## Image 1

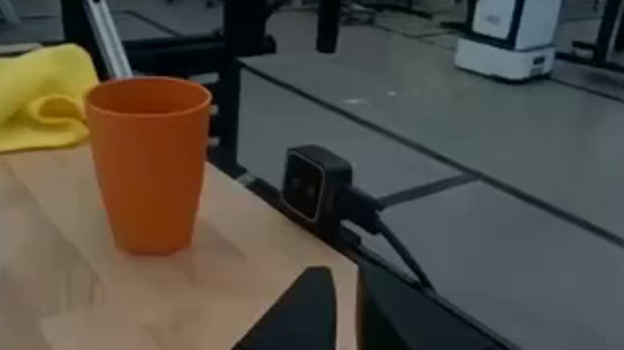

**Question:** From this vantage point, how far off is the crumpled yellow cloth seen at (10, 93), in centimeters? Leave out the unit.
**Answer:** 60.1

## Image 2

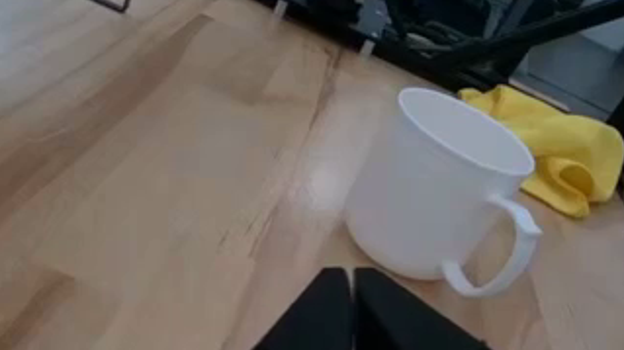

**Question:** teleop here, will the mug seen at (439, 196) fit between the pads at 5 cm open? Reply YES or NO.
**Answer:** NO

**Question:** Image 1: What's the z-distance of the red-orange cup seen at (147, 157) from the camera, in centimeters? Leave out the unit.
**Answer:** 38.6

